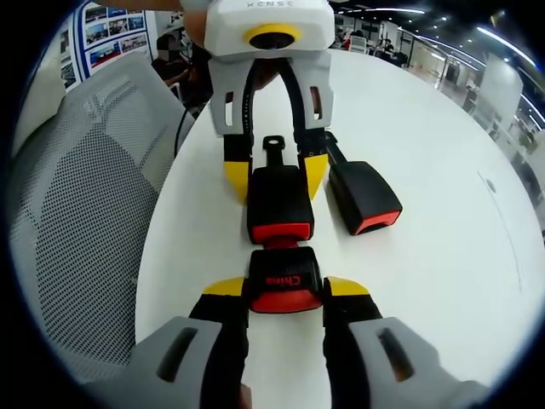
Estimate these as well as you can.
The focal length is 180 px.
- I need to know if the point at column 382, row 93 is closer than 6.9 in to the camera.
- No.
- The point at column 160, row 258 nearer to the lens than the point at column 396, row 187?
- Yes.
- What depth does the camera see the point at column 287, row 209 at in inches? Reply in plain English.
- Relative to the camera, the point at column 287, row 209 sits at a depth of 5.3 in.
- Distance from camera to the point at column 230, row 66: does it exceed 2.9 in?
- Yes.
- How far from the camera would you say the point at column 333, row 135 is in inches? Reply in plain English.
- The estimated depth of the point at column 333, row 135 from the camera is 9.1 in.
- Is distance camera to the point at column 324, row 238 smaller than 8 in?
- Yes.
